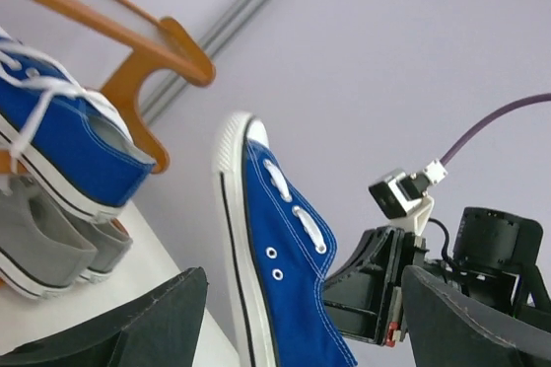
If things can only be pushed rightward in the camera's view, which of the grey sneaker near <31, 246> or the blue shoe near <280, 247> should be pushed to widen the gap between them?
the blue shoe
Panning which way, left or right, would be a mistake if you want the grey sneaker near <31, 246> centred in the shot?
right
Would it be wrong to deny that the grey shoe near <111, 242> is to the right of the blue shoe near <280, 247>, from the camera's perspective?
no
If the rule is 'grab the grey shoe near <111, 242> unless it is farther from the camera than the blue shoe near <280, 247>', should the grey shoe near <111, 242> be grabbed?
no
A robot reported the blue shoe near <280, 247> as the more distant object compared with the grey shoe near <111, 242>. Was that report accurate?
no
